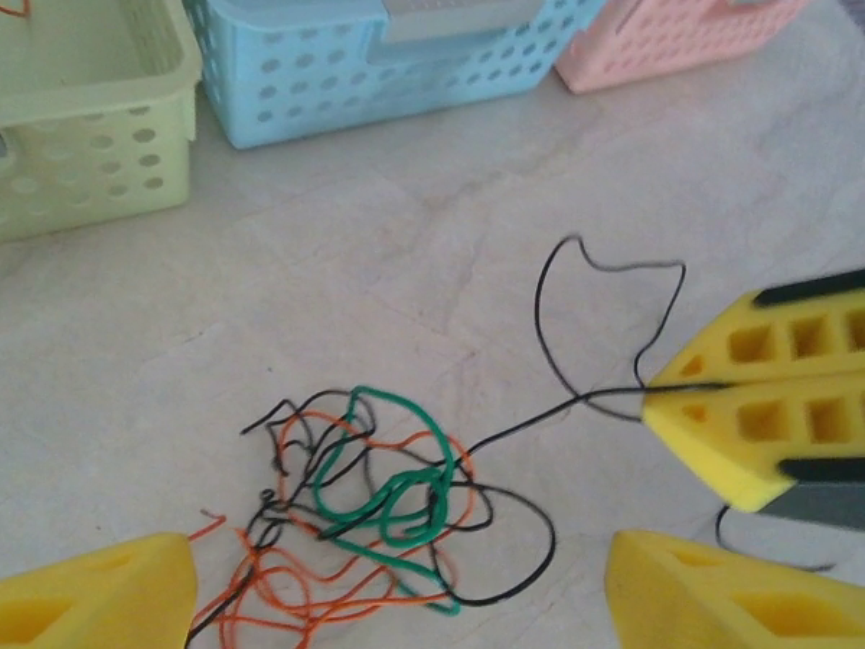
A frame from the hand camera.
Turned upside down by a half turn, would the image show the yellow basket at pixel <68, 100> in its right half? yes
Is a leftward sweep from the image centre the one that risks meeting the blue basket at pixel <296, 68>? yes
